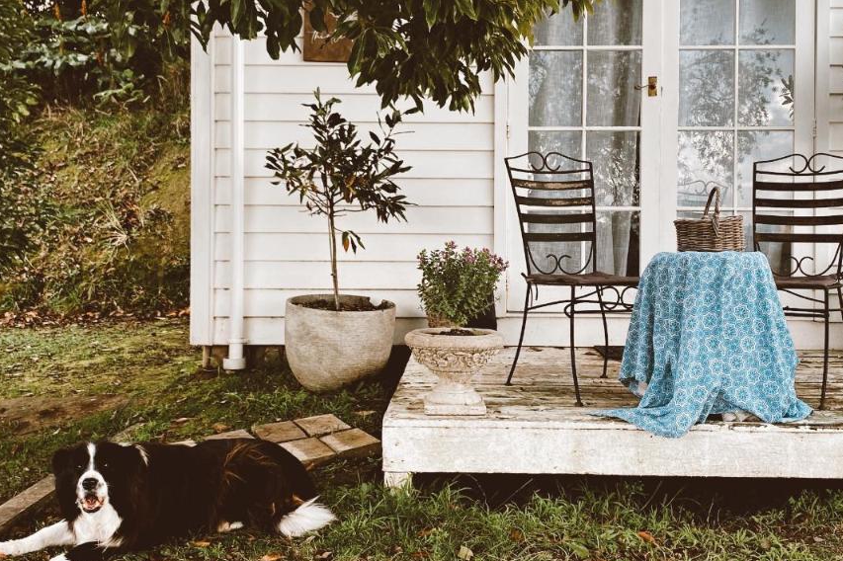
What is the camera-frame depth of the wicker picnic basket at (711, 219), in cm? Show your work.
Opposite edges: (674, 220), (743, 220)
Actual span across the line of sight ≈ 26.9 cm
Apparent span = 743 - 674 = 69 px
Focal length ≈ 750 px
Depth = focal length × actual span / apparent span = 750 × 26.9 / 69 = 292.4 cm
